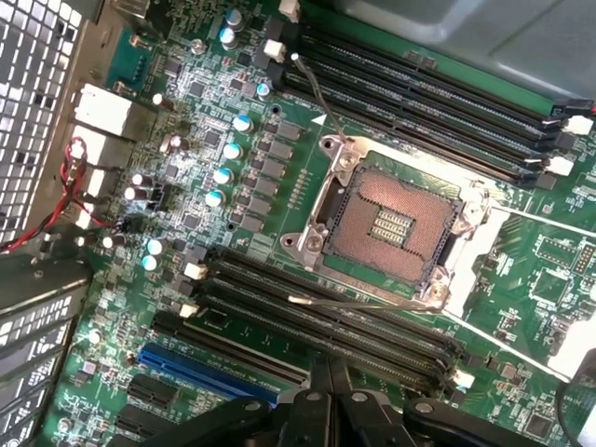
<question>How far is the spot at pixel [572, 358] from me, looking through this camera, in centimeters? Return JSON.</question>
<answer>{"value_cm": 15.0}</answer>
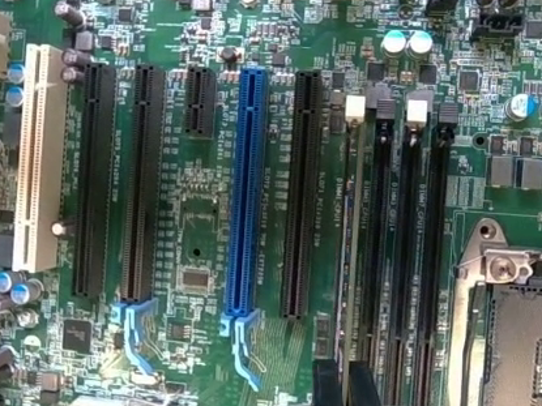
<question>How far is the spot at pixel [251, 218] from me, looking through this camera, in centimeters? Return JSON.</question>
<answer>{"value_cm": 19.2}</answer>
